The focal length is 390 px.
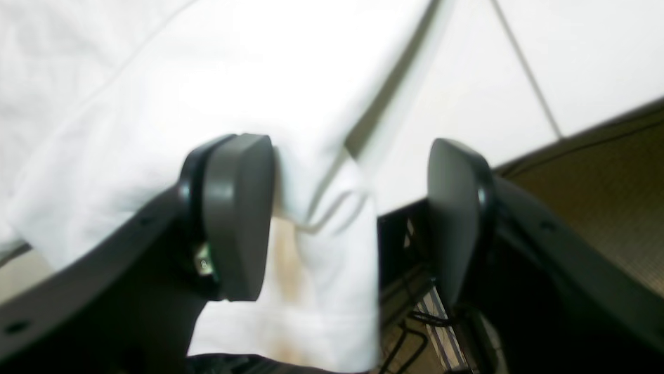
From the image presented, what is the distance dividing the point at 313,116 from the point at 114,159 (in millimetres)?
101

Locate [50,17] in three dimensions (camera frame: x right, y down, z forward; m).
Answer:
(-0.147, -0.088, 0.207)

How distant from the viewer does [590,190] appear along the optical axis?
2.305 feet

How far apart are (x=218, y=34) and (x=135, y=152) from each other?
0.061 meters

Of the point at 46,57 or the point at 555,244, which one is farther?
the point at 46,57

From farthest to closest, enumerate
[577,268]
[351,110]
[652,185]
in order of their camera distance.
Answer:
[652,185], [351,110], [577,268]

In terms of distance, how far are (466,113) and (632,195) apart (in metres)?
0.752

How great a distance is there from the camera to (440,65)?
117 mm

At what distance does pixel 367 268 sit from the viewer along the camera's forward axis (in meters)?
0.132

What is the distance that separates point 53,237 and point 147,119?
0.091 meters

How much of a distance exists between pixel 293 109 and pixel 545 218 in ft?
0.291

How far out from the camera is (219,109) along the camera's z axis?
0.499 feet

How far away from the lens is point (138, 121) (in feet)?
0.551

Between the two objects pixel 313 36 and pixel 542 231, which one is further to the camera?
pixel 313 36

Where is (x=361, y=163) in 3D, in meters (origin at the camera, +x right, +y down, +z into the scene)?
(0.010, -0.008, 0.132)

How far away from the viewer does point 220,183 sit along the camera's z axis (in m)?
0.084

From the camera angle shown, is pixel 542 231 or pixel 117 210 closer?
pixel 542 231

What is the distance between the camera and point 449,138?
11.7 centimetres

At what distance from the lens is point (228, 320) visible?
0.536ft

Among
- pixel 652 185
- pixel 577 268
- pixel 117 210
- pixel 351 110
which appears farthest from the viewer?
pixel 652 185

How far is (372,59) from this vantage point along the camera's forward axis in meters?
0.122

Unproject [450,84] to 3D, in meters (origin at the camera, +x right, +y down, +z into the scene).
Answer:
(0.036, -0.031, 0.116)

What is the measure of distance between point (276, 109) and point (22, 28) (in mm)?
183
